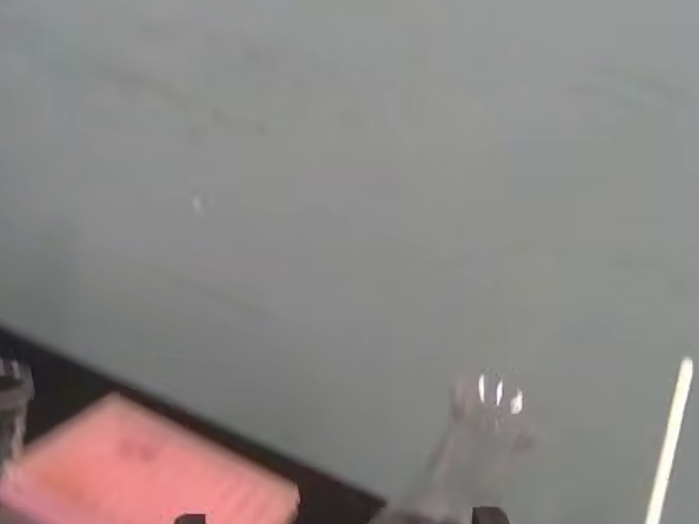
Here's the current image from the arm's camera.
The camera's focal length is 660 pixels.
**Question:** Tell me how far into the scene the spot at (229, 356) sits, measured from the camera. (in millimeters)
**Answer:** 737

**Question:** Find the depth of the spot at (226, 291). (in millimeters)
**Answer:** 719

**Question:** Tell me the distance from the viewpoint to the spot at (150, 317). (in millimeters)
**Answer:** 751

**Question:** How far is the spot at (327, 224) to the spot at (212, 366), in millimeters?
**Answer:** 221

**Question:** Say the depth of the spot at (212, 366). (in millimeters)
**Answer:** 746

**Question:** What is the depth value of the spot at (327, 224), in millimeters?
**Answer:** 671

